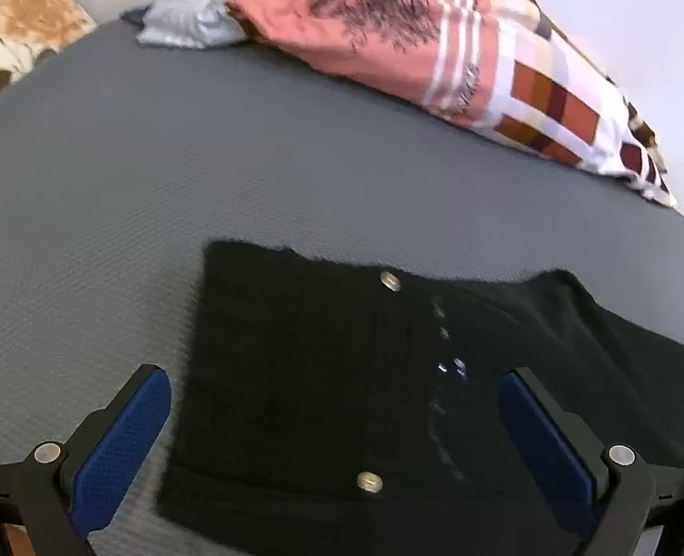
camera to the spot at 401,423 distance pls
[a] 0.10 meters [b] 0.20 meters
[b]
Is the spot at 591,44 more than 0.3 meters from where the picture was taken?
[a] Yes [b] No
[a]
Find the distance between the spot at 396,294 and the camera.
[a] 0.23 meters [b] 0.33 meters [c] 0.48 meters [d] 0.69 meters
[a]
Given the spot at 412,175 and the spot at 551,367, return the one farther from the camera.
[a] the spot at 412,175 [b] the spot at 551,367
[a]
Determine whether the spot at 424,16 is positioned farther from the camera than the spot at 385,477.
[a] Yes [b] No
[a]
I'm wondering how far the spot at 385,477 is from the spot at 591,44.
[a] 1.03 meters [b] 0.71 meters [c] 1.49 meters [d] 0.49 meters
[b]
